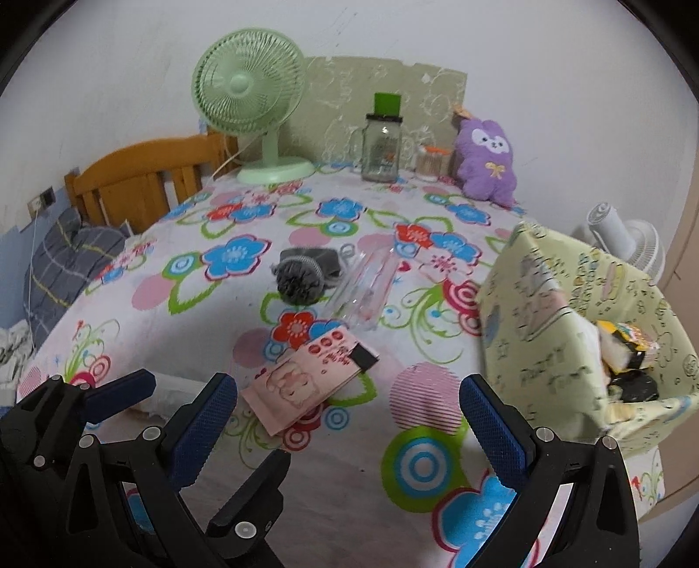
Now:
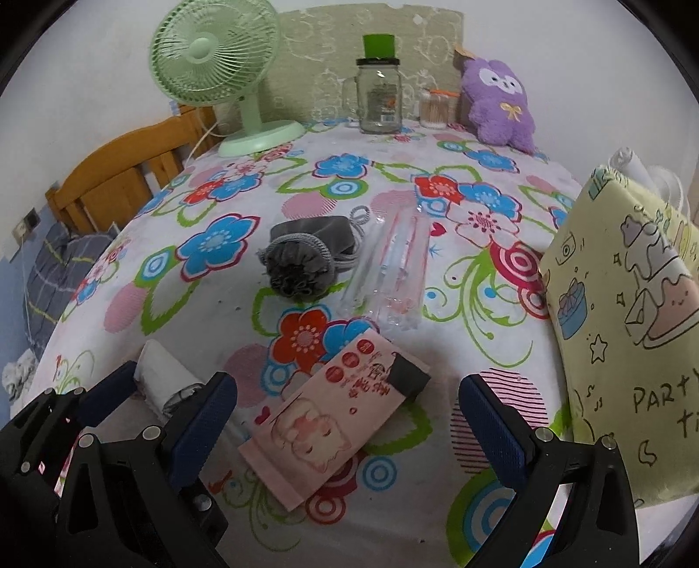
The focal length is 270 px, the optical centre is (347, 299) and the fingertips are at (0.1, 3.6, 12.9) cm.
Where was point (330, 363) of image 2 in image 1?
[312, 342]
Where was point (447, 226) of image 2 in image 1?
[413, 265]
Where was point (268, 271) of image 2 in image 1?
[277, 279]
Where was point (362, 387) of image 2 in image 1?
[331, 358]
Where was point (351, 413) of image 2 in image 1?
[322, 373]
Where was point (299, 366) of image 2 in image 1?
[290, 344]
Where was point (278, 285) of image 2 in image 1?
[283, 289]
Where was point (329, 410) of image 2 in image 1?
[308, 370]
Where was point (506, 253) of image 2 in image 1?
[456, 288]
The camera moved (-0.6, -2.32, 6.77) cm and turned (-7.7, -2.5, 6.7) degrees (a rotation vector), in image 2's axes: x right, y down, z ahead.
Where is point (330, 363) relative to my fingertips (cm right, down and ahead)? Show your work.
In image 1: (312, 342)
Lens distortion: small
Corrected for the turn = (312, 342) rotated by (7.7, 2.5, -6.7) degrees = (327, 308)
Parallax in y = 308 − 363 = -55 px
Pixels from centre = 308 − 299 = 9 px
Depth = (focal length × move down − pixels from centre × move ahead) ÷ parallax = (270 × (-2.32) − 9 × 6.77) ÷ (-55) = (-626.4 − 60.93) ÷ (-55) = -687.33 ÷ (-55) = 12.5 cm
Right of the camera = (x − centre x) × depth ÷ focal length = (330 − 347) × 12.5 ÷ 270 = -0.8 cm
Down from the camera = (y − centre y) × depth ÷ focal length = (363 − 299) × 12.5 ÷ 270 = 3.0 cm
Offset = (right, down, depth) − fingertips = (-0.8, 3.0, 12.5) − (0.1, 3.6, 12.9) = (-0.9, -0.6, -0.4) cm
Between the fingers? yes
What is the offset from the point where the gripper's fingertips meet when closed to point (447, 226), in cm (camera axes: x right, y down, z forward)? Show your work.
In image 1: (413, 265)
Lens distortion: too large to triangulate
Estimated depth ≈ 20.5 cm
Right of the camera ≈ 8.2 cm
Down from the camera ≈ -6.0 cm
Offset = (right, down, depth) − fingertips = (8.2, -6.0, 20.5) − (0.1, 3.6, 12.9) = (8.1, -9.6, 7.6) cm
Between the fingers? no
